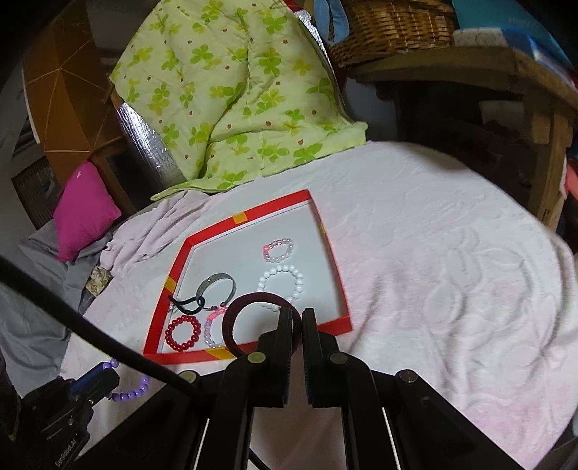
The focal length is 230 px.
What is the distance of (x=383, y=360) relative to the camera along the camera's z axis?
162mm

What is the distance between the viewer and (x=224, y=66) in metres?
0.674

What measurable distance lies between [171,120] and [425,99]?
1.101 meters

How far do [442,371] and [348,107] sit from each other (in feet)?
3.280

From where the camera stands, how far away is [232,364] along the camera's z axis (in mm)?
69

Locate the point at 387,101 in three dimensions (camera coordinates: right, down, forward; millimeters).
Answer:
(438, -614, 819)

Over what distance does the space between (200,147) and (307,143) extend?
43.9 centimetres

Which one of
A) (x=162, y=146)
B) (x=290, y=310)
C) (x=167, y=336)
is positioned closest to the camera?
(x=290, y=310)

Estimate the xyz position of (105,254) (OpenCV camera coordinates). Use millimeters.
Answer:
(-674, 52, 622)

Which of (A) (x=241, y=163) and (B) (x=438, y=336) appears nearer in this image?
(B) (x=438, y=336)

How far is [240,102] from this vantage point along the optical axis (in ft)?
2.550

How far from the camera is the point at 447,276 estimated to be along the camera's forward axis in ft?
0.658

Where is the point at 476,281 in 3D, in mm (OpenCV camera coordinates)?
(203, 45, 177)

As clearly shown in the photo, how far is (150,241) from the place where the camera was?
0.580 metres

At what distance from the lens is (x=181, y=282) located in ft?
1.182

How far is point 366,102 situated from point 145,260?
1.042 m

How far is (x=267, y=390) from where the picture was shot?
2.41 inches

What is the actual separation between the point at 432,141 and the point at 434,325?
898 millimetres

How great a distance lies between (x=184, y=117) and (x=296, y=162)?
1.826 feet

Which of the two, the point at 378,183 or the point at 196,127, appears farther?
the point at 196,127

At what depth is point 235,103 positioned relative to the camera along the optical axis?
2.567 feet

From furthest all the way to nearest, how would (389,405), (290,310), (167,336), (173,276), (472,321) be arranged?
(173,276), (167,336), (472,321), (290,310), (389,405)

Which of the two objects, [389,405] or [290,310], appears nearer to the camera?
[389,405]
